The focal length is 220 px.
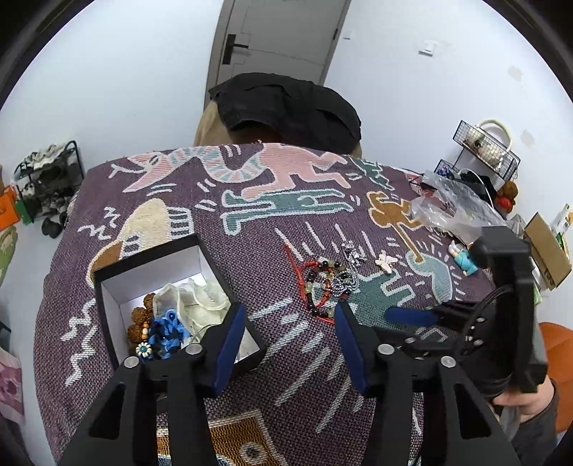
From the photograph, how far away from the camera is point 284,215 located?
318 millimetres

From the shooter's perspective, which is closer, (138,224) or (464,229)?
(138,224)

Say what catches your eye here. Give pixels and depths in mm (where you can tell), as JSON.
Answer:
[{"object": "black shoe rack", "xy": [46, 179]}, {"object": "beaded bracelets", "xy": [324, 286]}, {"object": "grey door", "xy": [283, 33]}, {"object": "black box", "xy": [107, 290], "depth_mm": 141}, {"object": "wire shelf", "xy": [483, 147]}]

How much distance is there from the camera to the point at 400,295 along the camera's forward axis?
0.267 meters

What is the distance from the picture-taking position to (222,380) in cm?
7.2

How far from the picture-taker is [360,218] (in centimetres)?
36.2

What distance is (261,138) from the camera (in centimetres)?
56.4

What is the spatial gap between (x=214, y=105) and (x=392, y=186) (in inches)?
20.41

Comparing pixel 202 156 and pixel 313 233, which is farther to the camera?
pixel 202 156

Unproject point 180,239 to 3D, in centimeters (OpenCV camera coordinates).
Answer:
(-9.2, -0.8, 17.3)

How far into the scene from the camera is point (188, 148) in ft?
1.158

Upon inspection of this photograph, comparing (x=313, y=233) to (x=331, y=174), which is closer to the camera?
(x=313, y=233)

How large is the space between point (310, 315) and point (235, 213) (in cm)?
17.0

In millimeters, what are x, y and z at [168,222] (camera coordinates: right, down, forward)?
(-158, -36, 257)

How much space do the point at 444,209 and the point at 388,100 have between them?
0.931 meters

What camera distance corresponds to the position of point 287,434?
0.135 m

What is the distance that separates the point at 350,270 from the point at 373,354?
0.204 metres

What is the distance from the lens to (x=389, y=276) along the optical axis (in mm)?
285
